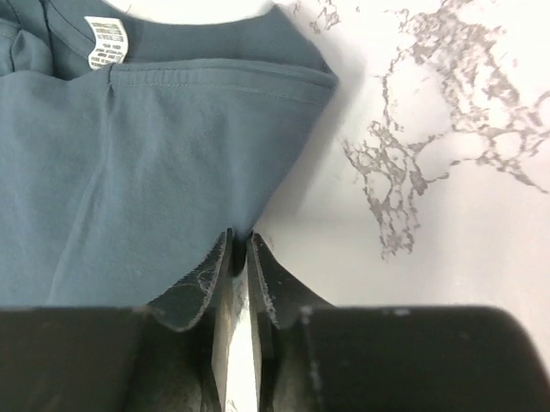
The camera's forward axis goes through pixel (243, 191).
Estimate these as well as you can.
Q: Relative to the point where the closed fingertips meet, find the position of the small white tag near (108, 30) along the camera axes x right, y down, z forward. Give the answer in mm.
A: (-67, -103, 39)
